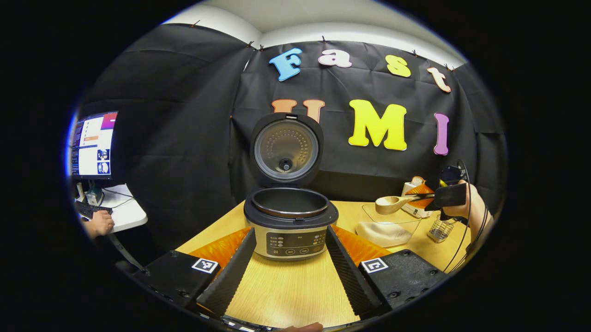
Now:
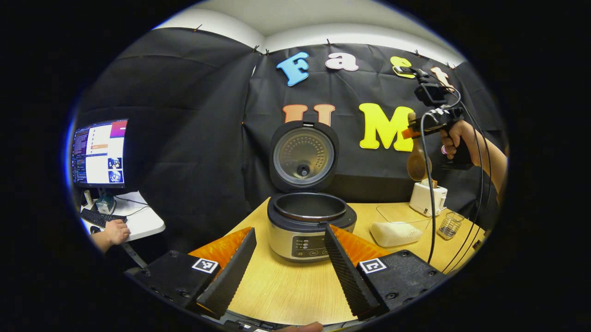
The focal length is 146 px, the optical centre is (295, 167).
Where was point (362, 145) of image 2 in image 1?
[350, 141]
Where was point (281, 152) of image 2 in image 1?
[263, 145]
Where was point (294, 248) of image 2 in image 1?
[269, 245]
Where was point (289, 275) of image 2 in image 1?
[265, 274]
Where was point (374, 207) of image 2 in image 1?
[360, 206]
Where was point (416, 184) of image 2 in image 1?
[406, 184]
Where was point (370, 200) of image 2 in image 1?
[355, 198]
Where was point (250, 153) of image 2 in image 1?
[237, 148]
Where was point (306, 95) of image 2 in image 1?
[296, 90]
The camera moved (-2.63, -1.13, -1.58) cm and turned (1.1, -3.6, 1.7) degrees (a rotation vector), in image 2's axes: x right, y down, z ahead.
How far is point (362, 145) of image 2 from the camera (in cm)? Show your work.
In image 1: (350, 141)
Lens distortion: too large to triangulate
Estimated depth ≈ 68.5 cm
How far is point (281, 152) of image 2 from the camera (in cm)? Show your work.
In image 1: (263, 145)
Lens distortion: small
Corrected for the turn = (263, 145) rotated by (-1.1, 3.6, -1.7) degrees = (272, 149)
Disparity in x = 272 - 281 = -9 px, too small to triangulate
Estimated depth ≈ 41.3 cm
